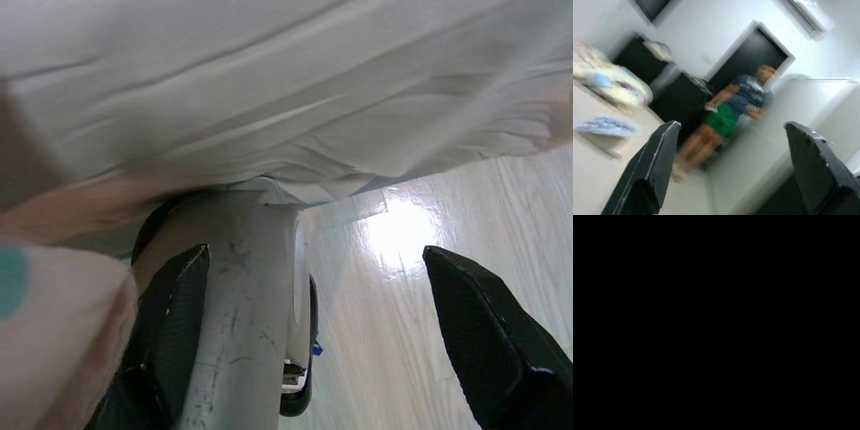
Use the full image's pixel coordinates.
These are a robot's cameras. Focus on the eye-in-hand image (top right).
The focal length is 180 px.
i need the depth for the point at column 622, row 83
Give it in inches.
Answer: About 43.2 in
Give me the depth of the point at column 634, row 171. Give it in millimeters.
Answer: About 69 mm
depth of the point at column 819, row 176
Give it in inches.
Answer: About 3.0 in
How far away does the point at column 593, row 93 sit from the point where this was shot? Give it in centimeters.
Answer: About 94.1 cm
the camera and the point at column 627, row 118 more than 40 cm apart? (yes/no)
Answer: Yes
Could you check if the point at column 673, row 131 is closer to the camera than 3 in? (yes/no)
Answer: No
